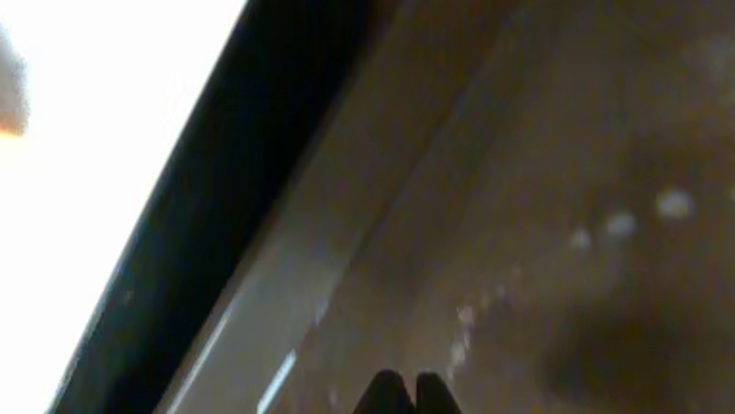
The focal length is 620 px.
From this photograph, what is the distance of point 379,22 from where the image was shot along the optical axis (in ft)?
0.384

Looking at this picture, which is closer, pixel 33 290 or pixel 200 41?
pixel 200 41

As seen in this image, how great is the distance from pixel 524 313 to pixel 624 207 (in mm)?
25

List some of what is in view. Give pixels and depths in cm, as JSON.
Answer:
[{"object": "tray", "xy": [718, 215], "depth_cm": 9.6}]

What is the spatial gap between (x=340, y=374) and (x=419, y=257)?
2.8 centimetres

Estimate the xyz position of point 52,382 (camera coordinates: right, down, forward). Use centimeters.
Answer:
(-7.3, 4.1, 15.1)

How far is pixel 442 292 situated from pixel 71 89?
0.323ft

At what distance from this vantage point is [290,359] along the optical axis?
126mm

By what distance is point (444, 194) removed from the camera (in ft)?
0.374

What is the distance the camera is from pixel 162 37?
5.30 inches

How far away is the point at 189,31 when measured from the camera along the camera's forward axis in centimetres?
13.1

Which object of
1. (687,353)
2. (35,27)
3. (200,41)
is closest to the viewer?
(687,353)

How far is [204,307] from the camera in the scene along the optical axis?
0.122 metres

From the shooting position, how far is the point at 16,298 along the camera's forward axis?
155 mm

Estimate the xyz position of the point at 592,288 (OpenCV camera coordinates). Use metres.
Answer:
(0.038, 0.014, 0.104)

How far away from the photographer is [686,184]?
0.321 feet

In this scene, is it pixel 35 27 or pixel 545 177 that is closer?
pixel 545 177

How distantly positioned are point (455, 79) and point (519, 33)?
1.4 centimetres
